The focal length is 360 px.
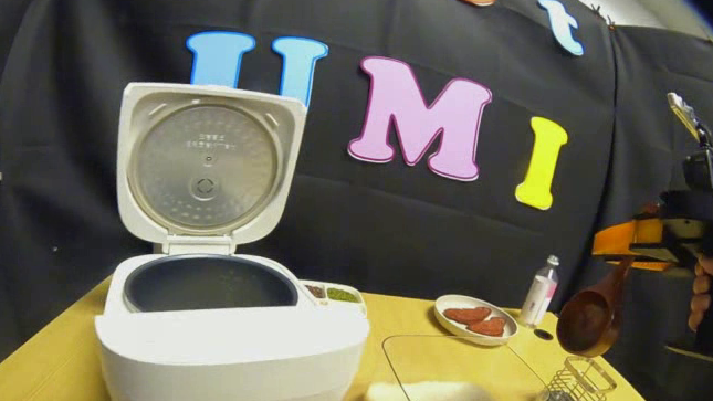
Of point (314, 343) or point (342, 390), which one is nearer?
point (314, 343)

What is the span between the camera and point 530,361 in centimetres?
60.4

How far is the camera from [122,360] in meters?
0.16

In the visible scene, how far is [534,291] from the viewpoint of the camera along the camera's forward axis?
0.76 meters

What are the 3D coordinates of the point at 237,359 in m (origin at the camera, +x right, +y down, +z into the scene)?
(-0.074, 0.115, 0.195)

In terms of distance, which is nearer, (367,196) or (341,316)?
(341,316)

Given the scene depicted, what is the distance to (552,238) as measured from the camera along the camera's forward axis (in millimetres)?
957

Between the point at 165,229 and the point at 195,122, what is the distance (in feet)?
0.55

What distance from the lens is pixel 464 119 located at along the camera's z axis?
2.848 ft

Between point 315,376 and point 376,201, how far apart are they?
0.64m

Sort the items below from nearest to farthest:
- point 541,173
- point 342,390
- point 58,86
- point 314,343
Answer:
point 314,343 → point 342,390 → point 58,86 → point 541,173

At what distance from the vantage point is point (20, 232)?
1.838 ft

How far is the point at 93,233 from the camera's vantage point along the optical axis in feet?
2.22

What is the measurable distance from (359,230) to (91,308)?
617 mm

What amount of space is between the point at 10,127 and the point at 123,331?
79.6cm

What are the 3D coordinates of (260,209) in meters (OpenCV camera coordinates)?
(-0.134, 0.013, 0.483)

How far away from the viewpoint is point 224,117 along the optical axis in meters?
0.42

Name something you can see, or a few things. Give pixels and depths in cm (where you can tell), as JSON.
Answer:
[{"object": "small bottle", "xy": [541, 291], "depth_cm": 74.3}, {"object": "wooden spoon", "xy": [593, 318]}, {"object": "white rice cooker", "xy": [230, 362], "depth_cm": 19.1}, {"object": "wire chopstick holder", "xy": [576, 392]}]
